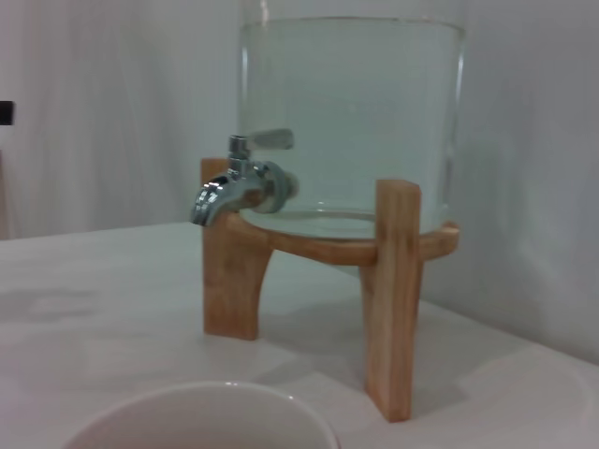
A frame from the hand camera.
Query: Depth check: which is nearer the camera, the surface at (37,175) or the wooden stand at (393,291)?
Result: the wooden stand at (393,291)
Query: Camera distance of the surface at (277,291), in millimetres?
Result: around 578 millimetres
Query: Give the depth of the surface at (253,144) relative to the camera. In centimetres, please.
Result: around 33.1 centimetres
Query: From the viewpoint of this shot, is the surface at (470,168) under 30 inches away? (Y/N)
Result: Y
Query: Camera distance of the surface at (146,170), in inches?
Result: around 40.7 inches
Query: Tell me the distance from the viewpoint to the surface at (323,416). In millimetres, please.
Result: around 347 millimetres
